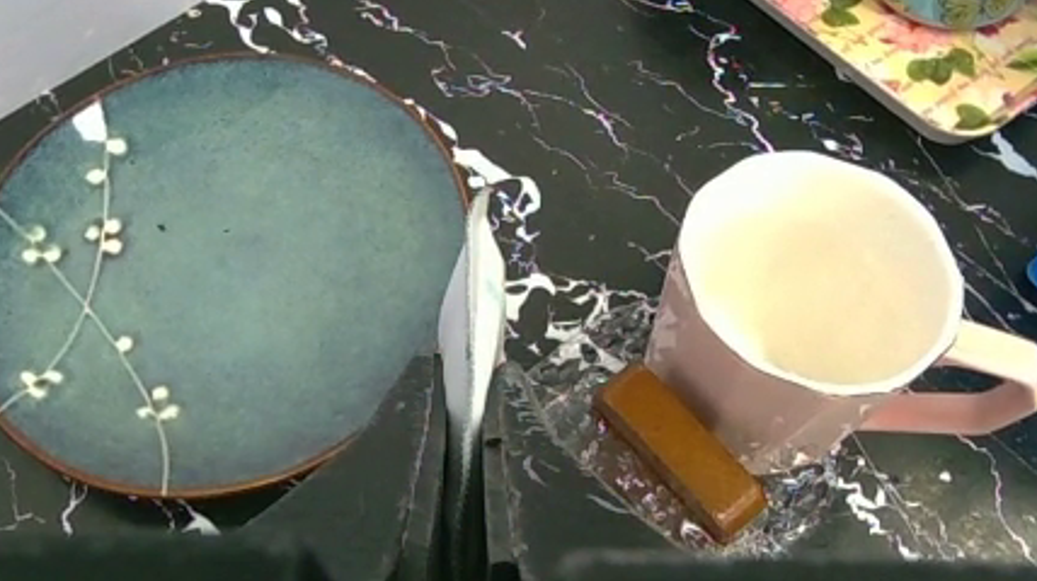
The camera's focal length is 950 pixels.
Planning a pinch grasp: is the pink mug narrower than the 22 centimetres finger gap? Write 1 for yes and 0 for no.

1

Range to the patterned tray?

46.2 centimetres

Straight-line distance, the patterned tray at <960, 85> to the pink mug at <815, 279>?

23.2 centimetres

